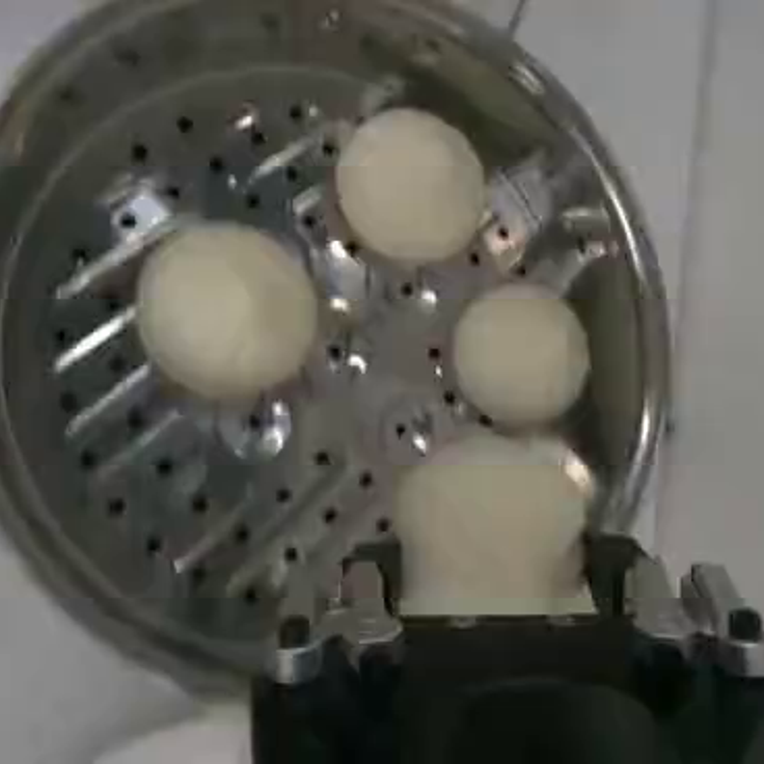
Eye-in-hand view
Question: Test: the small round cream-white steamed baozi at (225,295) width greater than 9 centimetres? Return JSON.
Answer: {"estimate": false}

